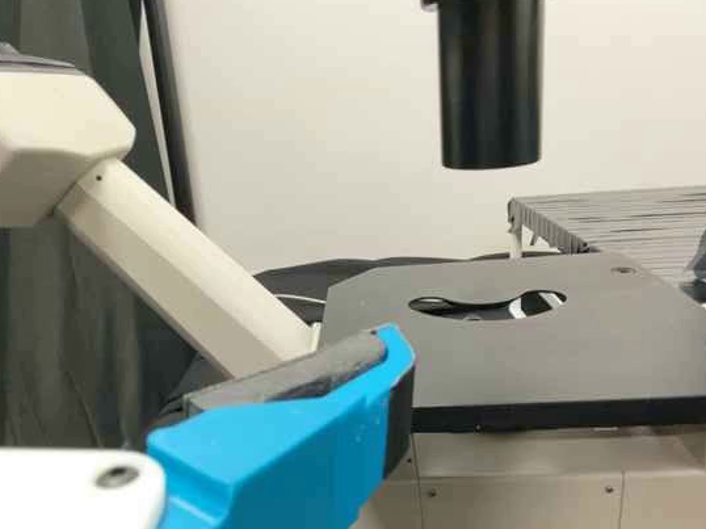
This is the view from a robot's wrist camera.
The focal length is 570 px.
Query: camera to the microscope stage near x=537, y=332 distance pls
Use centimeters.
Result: Approximately 26.7 cm.
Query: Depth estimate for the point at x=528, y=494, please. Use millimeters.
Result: Roughly 264 mm from the viewpoint.
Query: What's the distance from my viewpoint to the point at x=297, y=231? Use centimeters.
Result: 111.3 cm or so.
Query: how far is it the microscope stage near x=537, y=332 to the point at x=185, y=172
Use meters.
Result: Roughly 0.937 m in a straight line.
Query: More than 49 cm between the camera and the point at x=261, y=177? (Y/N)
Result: Y
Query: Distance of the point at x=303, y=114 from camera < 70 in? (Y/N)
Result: Y
